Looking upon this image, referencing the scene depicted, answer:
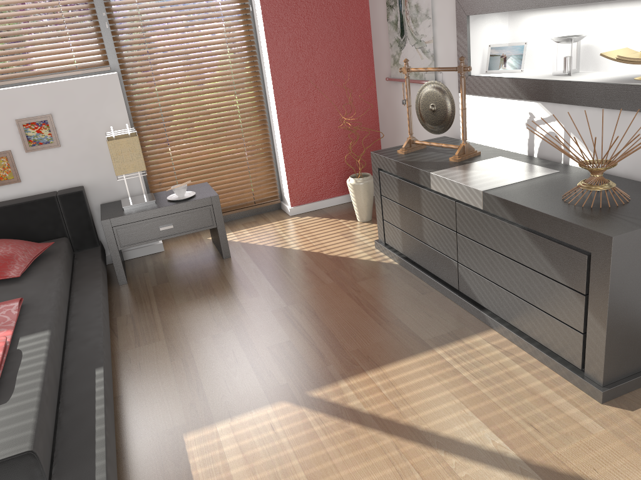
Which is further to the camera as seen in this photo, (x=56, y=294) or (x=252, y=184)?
(x=252, y=184)

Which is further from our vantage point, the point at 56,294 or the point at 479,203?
the point at 56,294

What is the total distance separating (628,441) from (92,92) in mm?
3282

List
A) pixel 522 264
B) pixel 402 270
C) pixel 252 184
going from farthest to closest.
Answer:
pixel 252 184
pixel 402 270
pixel 522 264

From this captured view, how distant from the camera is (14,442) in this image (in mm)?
1607

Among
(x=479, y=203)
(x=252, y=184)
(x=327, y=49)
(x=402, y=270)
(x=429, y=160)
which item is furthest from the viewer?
(x=252, y=184)

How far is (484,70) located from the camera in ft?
10.2

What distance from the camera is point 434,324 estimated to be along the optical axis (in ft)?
8.24

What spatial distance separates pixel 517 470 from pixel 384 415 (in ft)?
1.58

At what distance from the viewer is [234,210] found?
4241 millimetres

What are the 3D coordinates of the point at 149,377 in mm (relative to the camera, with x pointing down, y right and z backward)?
(594, -738, -2402)

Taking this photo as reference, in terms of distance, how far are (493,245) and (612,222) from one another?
1.80 ft

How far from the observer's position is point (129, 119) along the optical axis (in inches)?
150

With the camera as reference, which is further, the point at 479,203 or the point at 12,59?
the point at 12,59

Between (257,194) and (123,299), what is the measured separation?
56.8 inches

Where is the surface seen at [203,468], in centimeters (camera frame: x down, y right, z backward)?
(76, -39, -185)

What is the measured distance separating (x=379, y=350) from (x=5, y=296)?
5.85 feet

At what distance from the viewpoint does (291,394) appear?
85.1 inches

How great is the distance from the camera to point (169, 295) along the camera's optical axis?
3.15m

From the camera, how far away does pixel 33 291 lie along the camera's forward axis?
265cm

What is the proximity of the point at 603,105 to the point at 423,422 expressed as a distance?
58.1 inches

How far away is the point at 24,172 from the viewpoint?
3411 millimetres

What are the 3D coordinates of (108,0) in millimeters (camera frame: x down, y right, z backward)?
(-1543, -1366, -3578)
